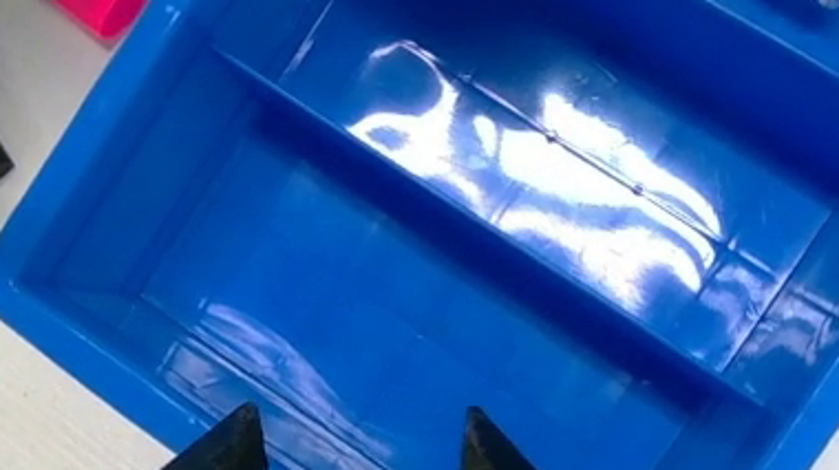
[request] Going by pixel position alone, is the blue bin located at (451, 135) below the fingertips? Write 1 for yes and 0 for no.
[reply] 0
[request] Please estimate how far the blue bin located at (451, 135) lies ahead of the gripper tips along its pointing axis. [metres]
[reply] 0.15 m
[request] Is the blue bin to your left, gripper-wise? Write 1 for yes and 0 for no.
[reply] 0
